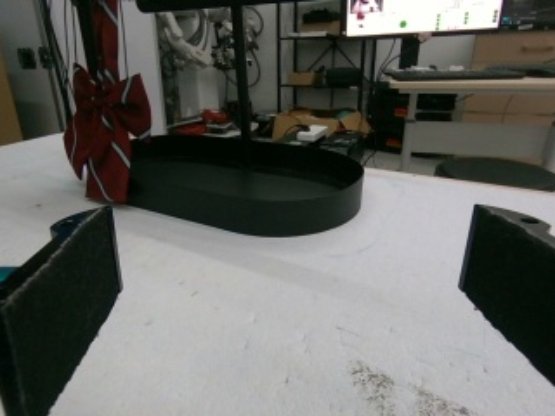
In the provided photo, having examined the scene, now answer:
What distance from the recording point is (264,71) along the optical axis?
319.3 centimetres

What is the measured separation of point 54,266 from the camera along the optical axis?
0.064 metres

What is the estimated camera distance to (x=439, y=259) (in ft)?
0.843

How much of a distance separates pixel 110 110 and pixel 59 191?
4.74 inches

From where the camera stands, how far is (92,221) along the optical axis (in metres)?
0.078

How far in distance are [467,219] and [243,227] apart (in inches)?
7.12

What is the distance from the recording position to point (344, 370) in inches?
6.70

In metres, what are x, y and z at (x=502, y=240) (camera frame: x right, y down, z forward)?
(0.049, 0.007, 0.085)

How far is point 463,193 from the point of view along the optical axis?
1.197ft

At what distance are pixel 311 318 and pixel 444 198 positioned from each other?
0.212 m

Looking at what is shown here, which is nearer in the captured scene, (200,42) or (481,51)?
(481,51)

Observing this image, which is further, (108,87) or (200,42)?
(200,42)

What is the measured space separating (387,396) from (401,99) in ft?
9.042

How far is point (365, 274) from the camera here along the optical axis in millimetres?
239

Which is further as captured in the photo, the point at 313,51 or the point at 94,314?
the point at 313,51

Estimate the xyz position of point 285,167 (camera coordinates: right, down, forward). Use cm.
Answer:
(0.8, -4.5, 41.8)

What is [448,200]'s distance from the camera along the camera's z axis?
0.350 meters
